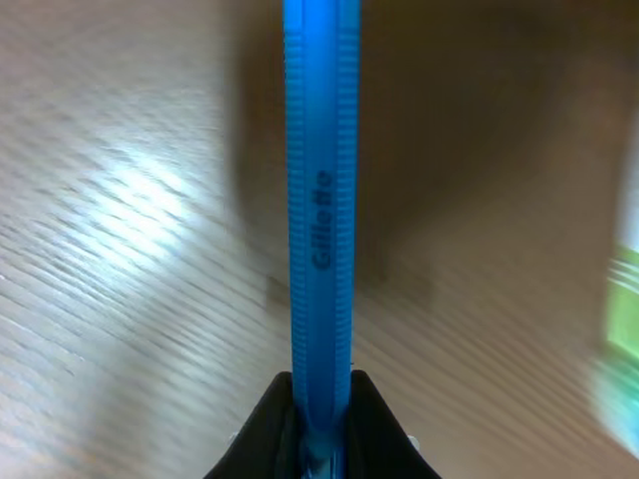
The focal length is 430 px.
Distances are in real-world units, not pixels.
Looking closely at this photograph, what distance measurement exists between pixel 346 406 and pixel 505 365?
0.319 feet

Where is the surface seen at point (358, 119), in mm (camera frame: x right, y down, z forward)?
(10, -30, 110)

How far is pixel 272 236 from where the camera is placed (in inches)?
4.73

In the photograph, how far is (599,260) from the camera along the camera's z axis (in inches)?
5.35

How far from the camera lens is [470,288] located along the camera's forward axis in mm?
135

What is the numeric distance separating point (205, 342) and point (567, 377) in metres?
0.128

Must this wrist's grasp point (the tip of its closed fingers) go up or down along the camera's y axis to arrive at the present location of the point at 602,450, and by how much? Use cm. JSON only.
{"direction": "down", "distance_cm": 5.2}

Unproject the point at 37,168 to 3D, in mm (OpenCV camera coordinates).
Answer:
(-70, -18, 106)

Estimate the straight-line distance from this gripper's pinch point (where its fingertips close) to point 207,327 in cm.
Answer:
4.8

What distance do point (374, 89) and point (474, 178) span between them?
3.8 centimetres

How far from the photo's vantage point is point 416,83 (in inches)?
4.23

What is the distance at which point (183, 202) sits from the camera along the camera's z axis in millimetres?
113

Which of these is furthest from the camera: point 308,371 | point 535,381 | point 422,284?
point 535,381

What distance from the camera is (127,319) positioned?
0.126m

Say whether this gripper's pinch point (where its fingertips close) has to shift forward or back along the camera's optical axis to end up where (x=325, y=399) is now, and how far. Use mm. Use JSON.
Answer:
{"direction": "back", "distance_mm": 24}

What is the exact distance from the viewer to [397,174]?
0.383 ft

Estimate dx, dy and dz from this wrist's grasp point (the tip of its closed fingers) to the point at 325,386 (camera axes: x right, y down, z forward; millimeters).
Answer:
(4, -10, -25)

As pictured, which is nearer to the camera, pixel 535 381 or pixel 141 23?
pixel 141 23

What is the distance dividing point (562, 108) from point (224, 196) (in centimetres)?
9.2

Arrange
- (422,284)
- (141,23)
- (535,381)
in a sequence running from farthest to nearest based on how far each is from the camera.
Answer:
(535,381), (422,284), (141,23)

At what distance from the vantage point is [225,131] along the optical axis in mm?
107

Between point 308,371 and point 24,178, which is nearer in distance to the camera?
point 308,371

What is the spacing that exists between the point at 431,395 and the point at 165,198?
0.364 ft

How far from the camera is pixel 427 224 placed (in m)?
0.124

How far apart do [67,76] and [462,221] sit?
108mm

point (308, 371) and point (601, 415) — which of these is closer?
point (308, 371)

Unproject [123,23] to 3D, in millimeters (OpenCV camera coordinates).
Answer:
(-44, -48, 95)
